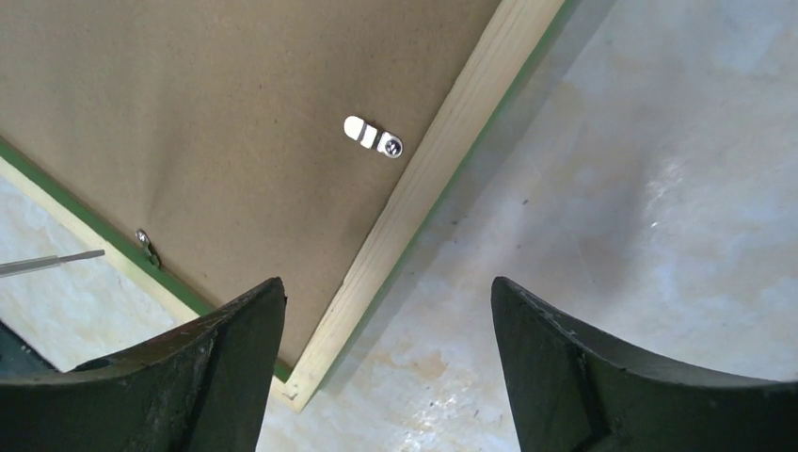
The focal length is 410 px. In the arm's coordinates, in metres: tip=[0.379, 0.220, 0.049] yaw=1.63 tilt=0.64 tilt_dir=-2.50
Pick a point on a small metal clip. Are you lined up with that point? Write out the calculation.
Small metal clip: at (359, 129)
Where the gripper would land, going straight down: (416, 254)
Gap right in the picture ≈ -0.020 m
Gap up in the picture ≈ 0.053 m
Picture right, in the arm's axes = (cos(yaw), sin(yaw)) = (cos(1.63), sin(1.63)) = (-0.059, 0.998)
Picture up, in the arm's axes = (-sin(yaw), cos(yaw)) = (-0.998, -0.059)
Move = gap right * picture right + gap up * picture up = -0.020 * (-0.059, 0.998) + 0.053 * (-0.998, -0.059) = (-0.052, -0.023) m
New position = tip + move = (0.379, 0.220) + (-0.052, -0.023) = (0.327, 0.197) m
Distance to move = sqrt((-0.052)^2 + (-0.023)^2) = 0.057 m
Lined up (within 0.02 m)? 0.057 >= 0.02, so no
